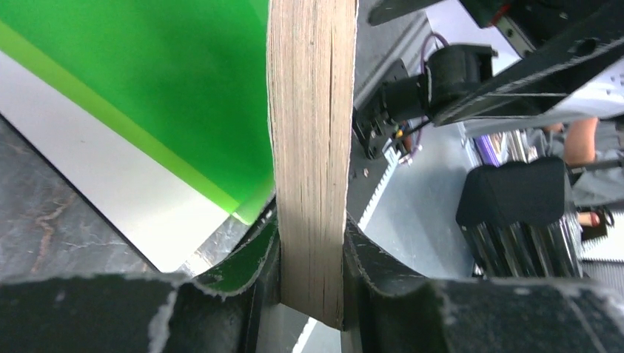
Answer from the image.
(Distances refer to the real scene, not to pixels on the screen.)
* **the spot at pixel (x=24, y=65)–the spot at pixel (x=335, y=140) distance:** 202 mm.
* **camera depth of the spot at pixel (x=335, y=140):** 98 mm.
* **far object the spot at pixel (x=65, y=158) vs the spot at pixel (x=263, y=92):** The spot at pixel (x=263, y=92).
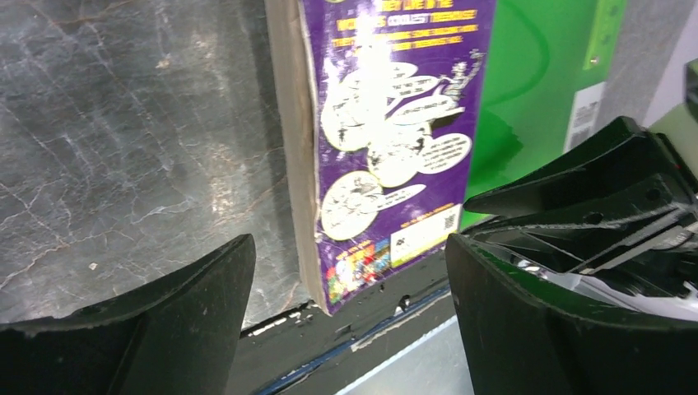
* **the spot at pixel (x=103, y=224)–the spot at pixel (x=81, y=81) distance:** 59 mm.
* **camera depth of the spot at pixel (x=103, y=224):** 151 mm.
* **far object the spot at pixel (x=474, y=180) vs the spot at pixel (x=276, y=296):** The spot at pixel (x=474, y=180).
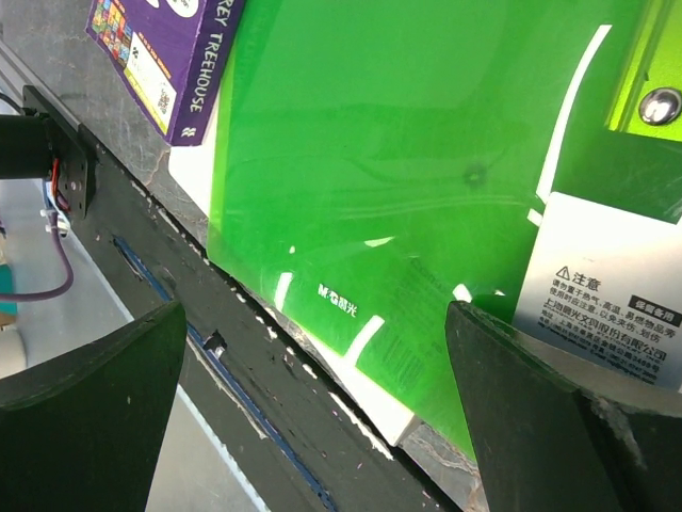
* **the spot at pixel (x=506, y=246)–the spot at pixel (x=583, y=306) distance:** 27 mm.
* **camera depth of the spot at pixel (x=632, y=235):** 108 mm.
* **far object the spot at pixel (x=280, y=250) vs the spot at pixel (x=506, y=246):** The spot at pixel (x=280, y=250).
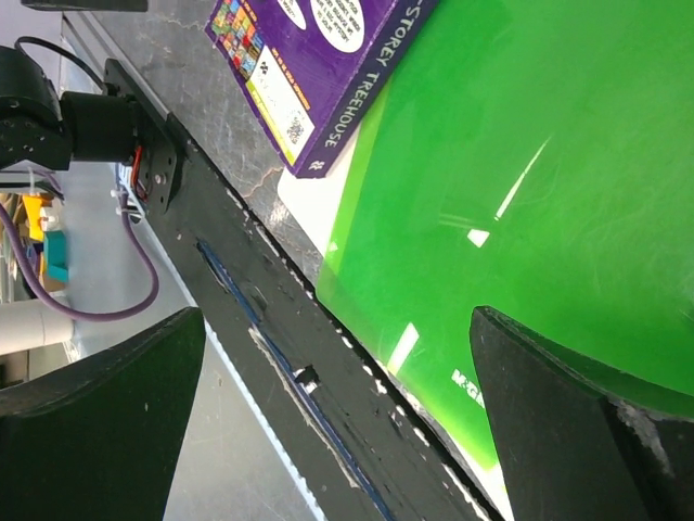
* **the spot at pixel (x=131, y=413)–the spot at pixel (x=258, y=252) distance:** 243 mm.
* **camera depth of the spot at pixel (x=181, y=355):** 126 mm.
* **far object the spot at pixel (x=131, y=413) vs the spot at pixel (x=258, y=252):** The spot at pixel (x=258, y=252).
